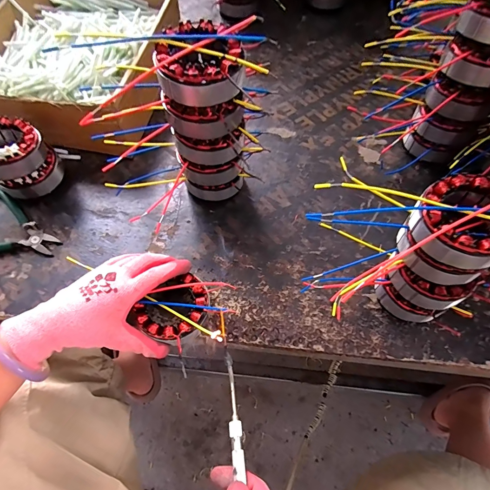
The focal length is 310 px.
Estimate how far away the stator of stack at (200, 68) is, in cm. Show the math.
Opposite edges: (153, 58), (243, 58)
Actual size ~ 8.8 cm
Size in the image = 243 - 153 = 90 px
Depth = focal length * actual size / size in the image = 310 * 8.8 / 90 = 30.3 cm
